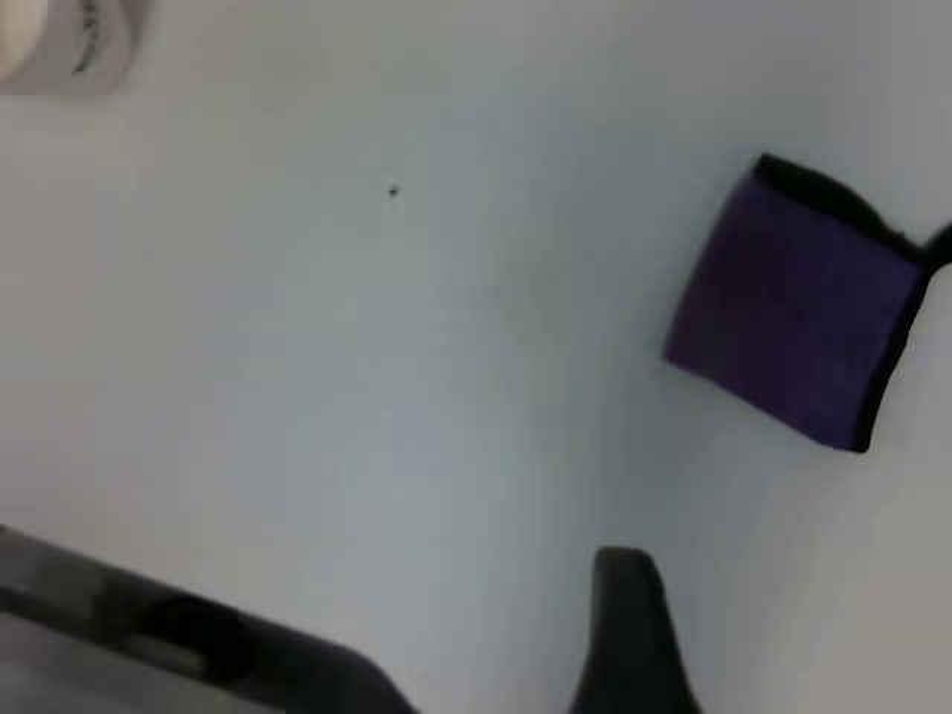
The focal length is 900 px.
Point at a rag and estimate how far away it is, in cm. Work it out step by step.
Pixel: (795, 305)
Endpoints: (759, 408), (854, 193)
Size in pixels = √((854 − 759)² + (408 − 193)²) = 235 px
Actual size ≈ 11.7 cm
Distance from the camera = focal length × actual size ÷ size in pixels = 900 × 11.7 ÷ 235 = 44.8 cm
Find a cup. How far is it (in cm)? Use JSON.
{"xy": [69, 40], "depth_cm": 36.1}
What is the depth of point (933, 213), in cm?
45.5
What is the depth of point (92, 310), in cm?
46.3
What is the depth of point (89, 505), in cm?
48.3
